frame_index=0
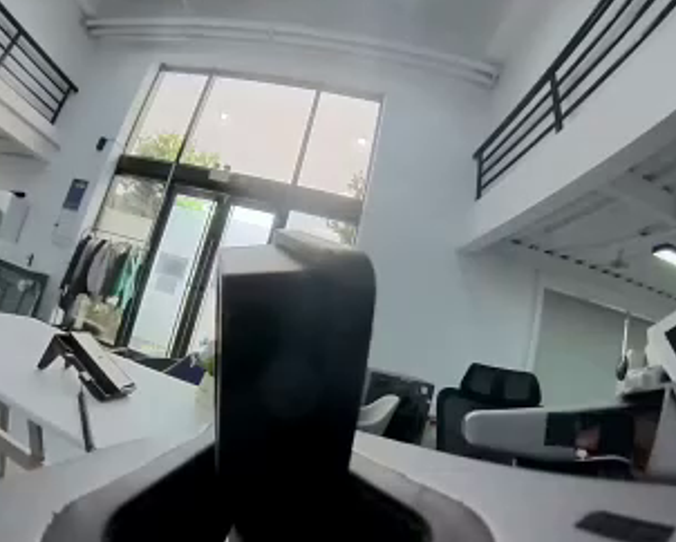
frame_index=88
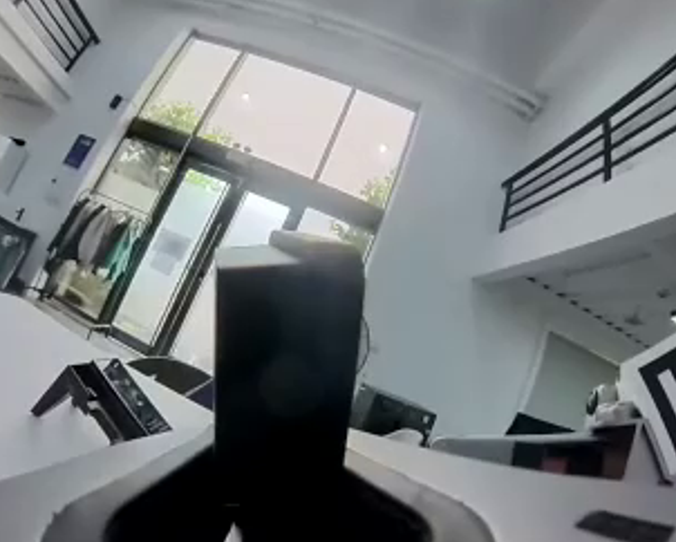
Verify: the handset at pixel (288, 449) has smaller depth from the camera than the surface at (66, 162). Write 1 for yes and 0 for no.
1
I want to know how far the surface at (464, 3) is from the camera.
3.78 m
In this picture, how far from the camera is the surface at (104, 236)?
2.95 m
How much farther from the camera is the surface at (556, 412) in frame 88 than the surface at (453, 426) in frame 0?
2.42 m
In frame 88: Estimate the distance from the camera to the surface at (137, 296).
3.45 m
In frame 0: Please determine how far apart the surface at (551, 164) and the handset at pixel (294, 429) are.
3.05 m
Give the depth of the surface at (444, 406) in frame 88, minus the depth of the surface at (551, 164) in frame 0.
1.15 m
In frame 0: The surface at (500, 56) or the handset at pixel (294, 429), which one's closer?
the handset at pixel (294, 429)
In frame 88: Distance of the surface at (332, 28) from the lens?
3.96 m
